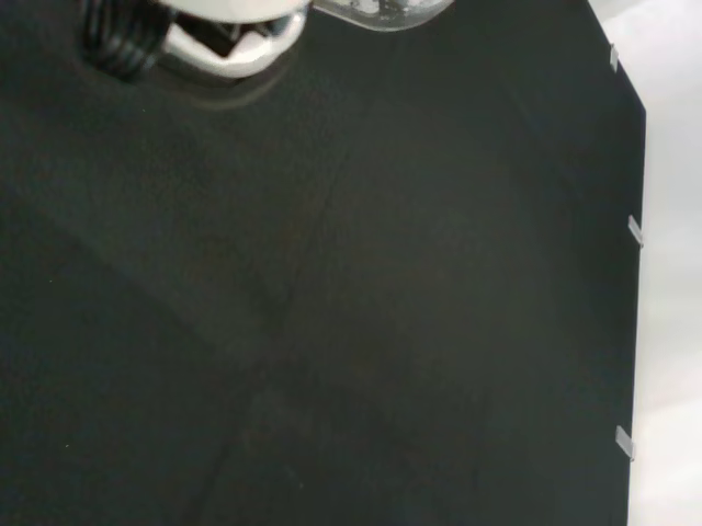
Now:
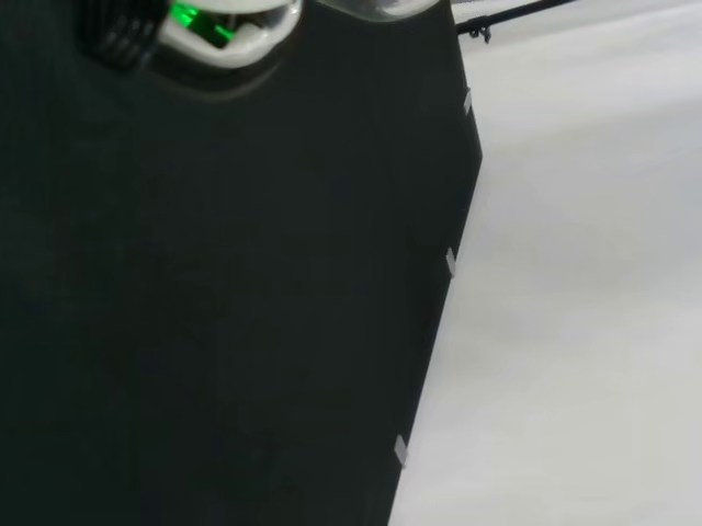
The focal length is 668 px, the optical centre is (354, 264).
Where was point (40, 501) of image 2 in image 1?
out of view
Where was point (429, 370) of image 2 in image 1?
[638, 351]
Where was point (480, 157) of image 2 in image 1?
[643, 111]
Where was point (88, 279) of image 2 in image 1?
[258, 317]
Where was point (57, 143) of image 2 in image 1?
[204, 198]
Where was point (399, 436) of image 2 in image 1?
[619, 427]
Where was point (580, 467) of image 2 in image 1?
out of view
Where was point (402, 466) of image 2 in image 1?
[629, 458]
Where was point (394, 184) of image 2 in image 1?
[549, 162]
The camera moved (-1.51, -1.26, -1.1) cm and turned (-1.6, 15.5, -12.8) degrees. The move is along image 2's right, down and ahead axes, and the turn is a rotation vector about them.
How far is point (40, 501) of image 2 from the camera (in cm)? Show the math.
Match in image 1: out of view, so can't triangulate
Estimated depth ≈ 33.8 cm
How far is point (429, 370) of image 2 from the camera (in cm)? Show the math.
Match in image 1: (638, 351)
Lens distortion: small
Without the rotation = (638, 351) rotated by (1.6, -15.5, 12.8) degrees = (421, 364)
Shift in x = 421 - 429 = -8 px, too small to triangulate
Estimated depth ≈ 88.0 cm
